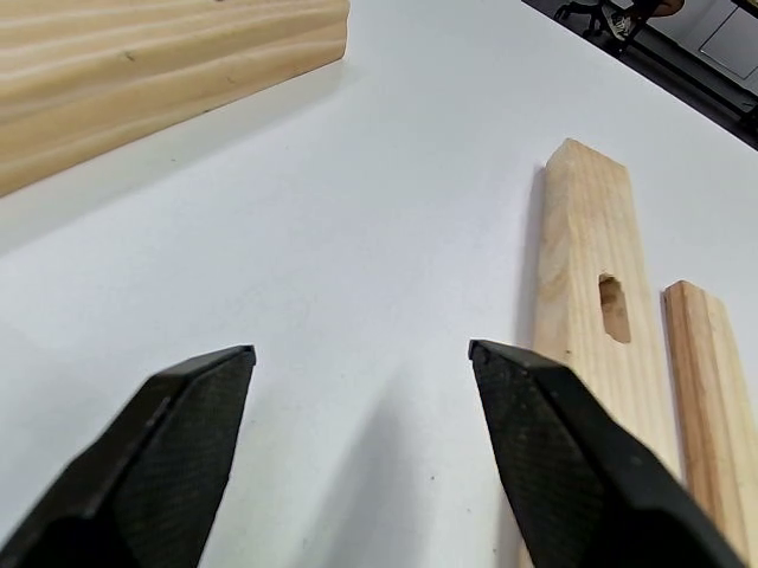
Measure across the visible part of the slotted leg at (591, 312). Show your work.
Real span ≈ 5.7 cm
Endpoints: (533, 321), (656, 303)
Span in pixels = √((656 - 533)² + (321 - 303)²) = 124 px
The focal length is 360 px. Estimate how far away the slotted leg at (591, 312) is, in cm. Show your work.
Depth = focal length × real span / span in pixels = 360 × 5.7 / 124 = 16.5 cm
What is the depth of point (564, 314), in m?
0.15
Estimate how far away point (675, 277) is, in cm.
21.6
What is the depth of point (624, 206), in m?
0.20
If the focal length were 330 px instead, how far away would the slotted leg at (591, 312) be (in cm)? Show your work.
Depth = focal length × real span / span in pixels = 330 × 5.7 / 124 = 15.2 cm
